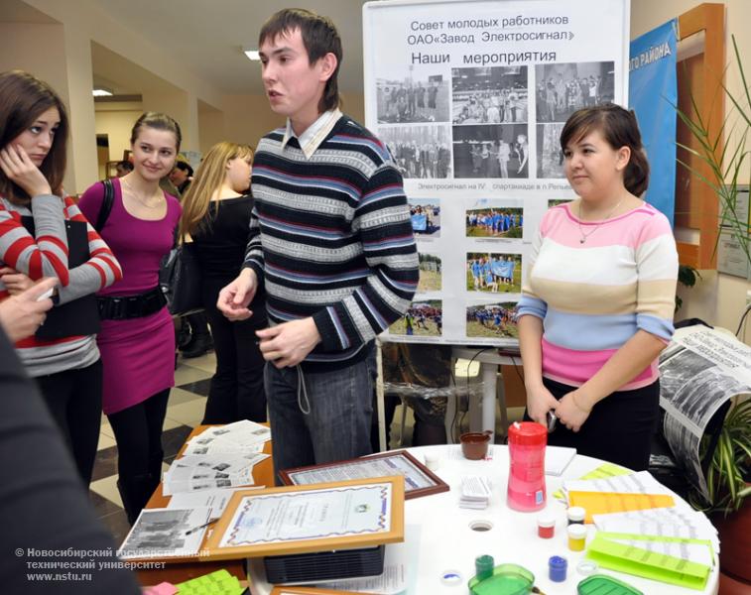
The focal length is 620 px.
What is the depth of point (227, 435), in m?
2.314
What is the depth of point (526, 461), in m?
1.165
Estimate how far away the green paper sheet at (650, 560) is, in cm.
98.5
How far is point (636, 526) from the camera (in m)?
1.079
